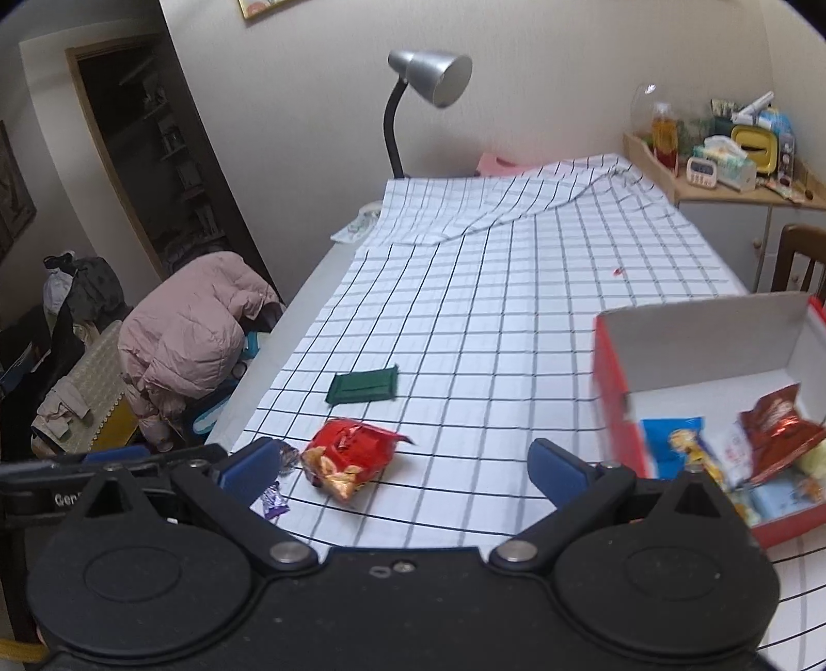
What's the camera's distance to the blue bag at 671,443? 270 mm
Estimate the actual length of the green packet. 90 mm
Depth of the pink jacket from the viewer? 965 mm
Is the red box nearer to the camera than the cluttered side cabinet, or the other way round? the red box
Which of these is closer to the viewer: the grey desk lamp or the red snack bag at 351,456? the red snack bag
